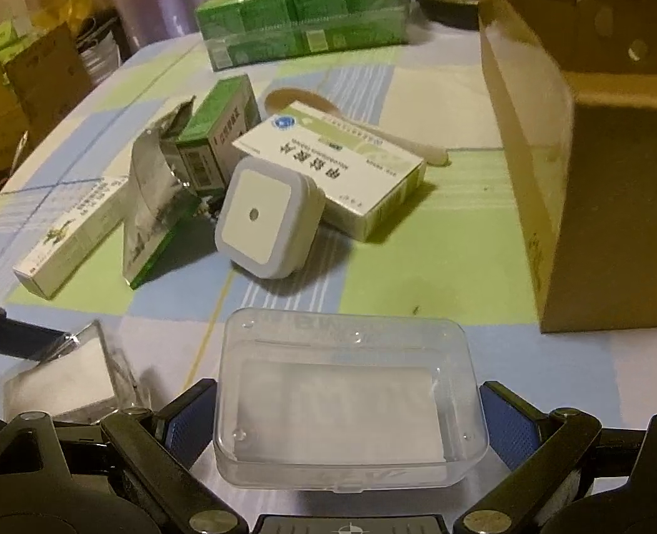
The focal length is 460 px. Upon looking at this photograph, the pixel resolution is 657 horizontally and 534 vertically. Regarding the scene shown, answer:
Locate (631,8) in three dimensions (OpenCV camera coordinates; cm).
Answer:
(30.6, -26.9, 35.2)

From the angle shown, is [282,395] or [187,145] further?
[187,145]

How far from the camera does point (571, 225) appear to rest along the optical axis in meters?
0.17

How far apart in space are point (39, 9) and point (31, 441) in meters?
1.99

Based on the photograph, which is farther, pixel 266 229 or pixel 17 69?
pixel 17 69

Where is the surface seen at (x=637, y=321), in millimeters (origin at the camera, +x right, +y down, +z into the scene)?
(162, 28, 207)

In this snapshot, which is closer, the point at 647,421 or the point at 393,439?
the point at 393,439

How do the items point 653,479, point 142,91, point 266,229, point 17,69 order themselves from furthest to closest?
point 17,69 → point 142,91 → point 266,229 → point 653,479

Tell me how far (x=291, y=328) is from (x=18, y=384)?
0.496 ft

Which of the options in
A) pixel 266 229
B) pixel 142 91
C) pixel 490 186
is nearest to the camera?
pixel 266 229

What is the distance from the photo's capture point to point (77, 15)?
1.30m

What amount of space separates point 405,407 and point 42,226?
43.9 cm

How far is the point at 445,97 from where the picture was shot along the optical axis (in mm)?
424

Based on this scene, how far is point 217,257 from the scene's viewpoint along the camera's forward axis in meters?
0.31

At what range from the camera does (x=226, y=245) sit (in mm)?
287

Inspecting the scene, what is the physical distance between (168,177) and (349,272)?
0.461 feet

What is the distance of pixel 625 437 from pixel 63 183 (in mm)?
552

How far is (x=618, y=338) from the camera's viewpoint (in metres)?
0.21

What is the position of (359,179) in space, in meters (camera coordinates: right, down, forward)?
(0.020, -0.057, 0.301)

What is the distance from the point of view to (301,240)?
0.877 ft

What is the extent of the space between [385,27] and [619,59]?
0.28 meters

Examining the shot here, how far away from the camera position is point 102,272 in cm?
33.0

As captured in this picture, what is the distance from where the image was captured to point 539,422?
9.3 centimetres
